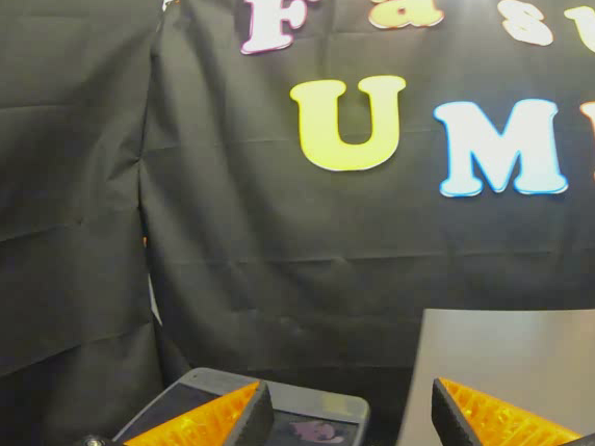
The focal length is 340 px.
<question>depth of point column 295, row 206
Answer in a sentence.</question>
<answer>I'd say 34.6 inches.</answer>
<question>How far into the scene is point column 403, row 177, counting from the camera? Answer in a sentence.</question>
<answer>The camera is 32.2 inches from point column 403, row 177.</answer>
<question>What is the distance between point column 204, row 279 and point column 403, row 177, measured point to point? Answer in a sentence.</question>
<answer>They're about 23.9 inches apart.</answer>
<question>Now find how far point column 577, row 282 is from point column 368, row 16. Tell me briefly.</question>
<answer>~41.3 inches</answer>
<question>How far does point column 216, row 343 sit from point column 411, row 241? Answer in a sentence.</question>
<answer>They're about 24.4 inches apart.</answer>
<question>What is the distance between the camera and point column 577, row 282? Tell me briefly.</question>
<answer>About 26.4 inches from the camera.</answer>
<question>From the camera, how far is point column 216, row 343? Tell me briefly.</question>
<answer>34.9 inches, roughly.</answer>
